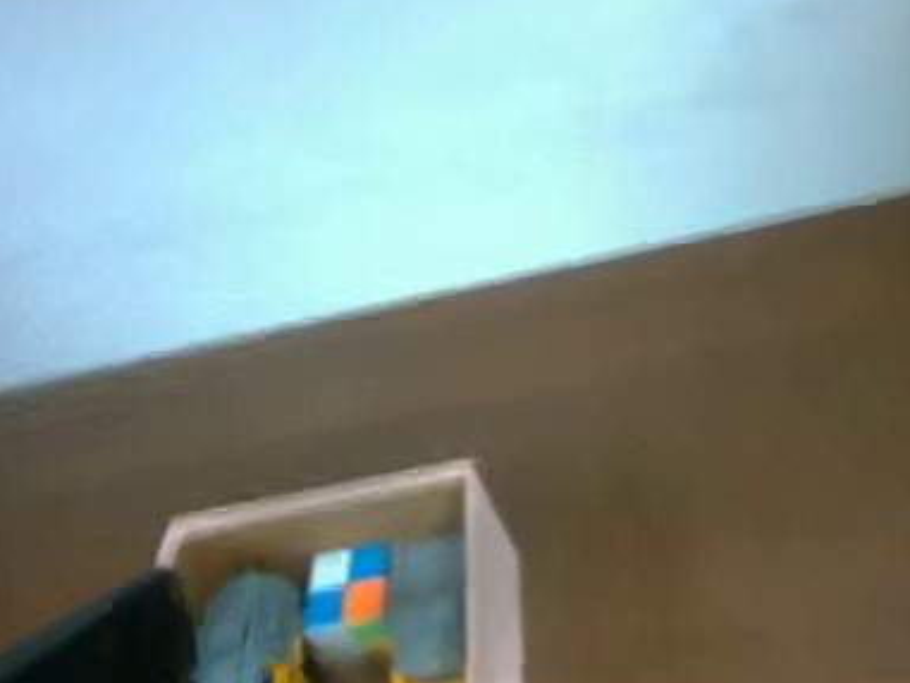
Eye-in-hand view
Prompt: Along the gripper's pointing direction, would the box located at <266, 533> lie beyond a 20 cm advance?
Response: yep

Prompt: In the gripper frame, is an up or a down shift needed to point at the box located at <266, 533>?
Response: down

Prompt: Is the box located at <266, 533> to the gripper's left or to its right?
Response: left

